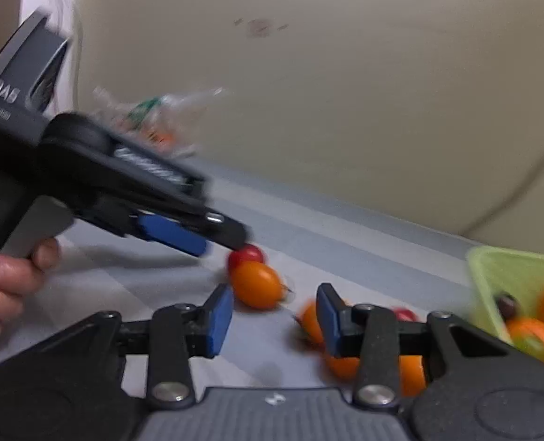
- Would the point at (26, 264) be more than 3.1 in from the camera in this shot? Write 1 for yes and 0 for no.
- 1
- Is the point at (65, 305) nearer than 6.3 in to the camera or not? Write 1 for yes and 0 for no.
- 0
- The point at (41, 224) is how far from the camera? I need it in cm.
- Approximately 14.2 cm.
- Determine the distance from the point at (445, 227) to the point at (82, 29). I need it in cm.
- ~83.0 cm
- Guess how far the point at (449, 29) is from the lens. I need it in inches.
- 12.0 in, roughly.
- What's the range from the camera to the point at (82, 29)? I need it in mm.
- I'd estimate 635 mm.
